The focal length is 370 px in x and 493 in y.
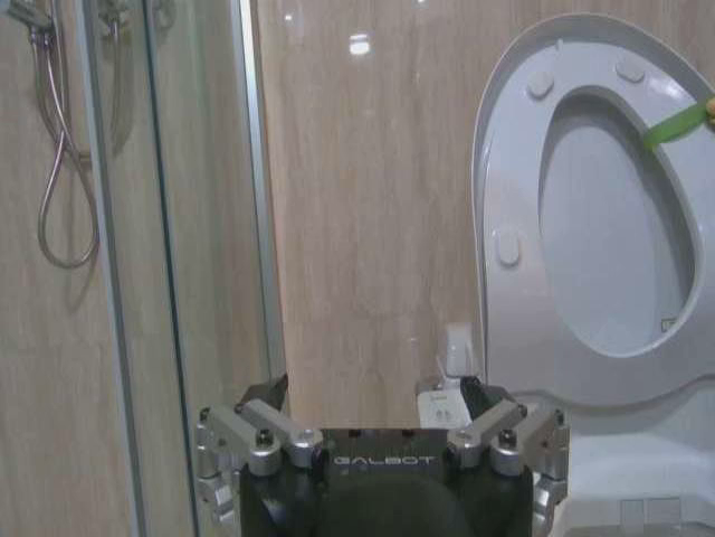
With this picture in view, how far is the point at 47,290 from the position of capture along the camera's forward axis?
917 millimetres

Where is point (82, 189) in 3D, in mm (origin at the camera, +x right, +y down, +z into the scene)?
(-698, -154, 907)

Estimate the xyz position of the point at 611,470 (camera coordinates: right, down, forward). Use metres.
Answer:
(0.309, 0.183, 0.435)

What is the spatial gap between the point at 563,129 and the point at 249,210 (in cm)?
62.8

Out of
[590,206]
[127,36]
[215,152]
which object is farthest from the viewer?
[215,152]

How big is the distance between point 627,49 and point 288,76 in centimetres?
66.6

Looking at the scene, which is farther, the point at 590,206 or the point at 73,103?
the point at 73,103

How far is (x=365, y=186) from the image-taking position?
845 millimetres

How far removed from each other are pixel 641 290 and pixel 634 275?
19 millimetres

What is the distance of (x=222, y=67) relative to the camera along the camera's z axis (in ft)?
2.443

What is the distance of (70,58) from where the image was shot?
868 millimetres

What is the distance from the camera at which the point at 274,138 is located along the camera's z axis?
2.827 feet

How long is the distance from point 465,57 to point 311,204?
437 mm

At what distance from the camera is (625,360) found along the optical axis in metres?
0.463

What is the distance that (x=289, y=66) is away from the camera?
0.856 meters

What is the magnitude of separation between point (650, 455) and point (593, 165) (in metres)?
0.323

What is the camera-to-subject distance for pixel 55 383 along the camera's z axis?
3.013 ft

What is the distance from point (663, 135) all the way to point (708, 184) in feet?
0.246

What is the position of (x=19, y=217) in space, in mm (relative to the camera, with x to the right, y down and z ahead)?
(-864, -102, 918)

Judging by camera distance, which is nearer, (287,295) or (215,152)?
(215,152)

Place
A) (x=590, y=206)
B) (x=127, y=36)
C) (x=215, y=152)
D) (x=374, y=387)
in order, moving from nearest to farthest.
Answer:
(x=127, y=36) → (x=590, y=206) → (x=215, y=152) → (x=374, y=387)

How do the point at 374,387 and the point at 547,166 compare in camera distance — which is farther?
the point at 374,387

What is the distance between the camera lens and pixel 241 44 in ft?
2.705
